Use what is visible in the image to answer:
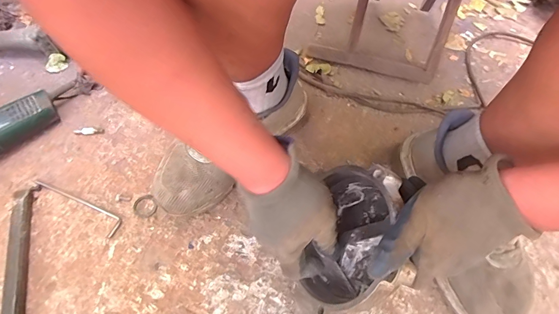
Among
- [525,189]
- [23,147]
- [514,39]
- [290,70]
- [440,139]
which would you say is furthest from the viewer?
[514,39]

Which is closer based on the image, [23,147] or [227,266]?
[227,266]

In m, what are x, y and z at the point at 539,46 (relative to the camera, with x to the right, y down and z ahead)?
(0.220, -0.094, 0.282)

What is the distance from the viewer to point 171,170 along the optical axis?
492mm

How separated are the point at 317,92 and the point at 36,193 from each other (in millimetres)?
515

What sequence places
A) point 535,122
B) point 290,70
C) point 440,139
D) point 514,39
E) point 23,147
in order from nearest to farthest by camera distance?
point 535,122, point 440,139, point 290,70, point 23,147, point 514,39

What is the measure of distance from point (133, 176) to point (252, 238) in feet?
0.740

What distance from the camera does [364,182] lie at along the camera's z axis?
1.363 ft

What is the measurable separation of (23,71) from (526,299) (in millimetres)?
936

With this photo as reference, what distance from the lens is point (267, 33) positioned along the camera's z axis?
0.346 meters

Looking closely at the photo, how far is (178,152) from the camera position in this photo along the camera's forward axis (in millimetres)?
508

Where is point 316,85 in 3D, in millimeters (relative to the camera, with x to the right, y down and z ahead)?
(74, -141, 662)

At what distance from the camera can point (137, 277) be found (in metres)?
0.471

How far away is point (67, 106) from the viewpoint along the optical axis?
0.625 metres

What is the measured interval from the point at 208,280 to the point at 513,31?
0.849 m

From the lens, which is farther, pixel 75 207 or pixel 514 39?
pixel 514 39

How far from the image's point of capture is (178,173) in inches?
19.11

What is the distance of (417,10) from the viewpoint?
789 millimetres

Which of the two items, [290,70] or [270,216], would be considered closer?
[270,216]

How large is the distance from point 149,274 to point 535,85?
0.499 meters

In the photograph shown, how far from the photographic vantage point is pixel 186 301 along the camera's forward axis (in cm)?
46.0

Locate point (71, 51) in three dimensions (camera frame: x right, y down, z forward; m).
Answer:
(-0.133, -0.068, 0.213)

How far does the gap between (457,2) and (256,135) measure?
20.94 inches
